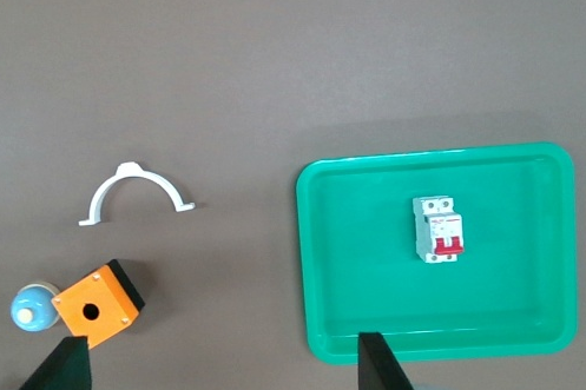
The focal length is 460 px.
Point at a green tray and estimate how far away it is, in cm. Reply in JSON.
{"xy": [504, 301], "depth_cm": 58.7}
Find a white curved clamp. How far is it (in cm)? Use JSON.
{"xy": [131, 169], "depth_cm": 58.8}
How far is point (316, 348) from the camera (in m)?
0.582
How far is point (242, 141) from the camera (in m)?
0.592
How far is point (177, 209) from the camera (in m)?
0.586
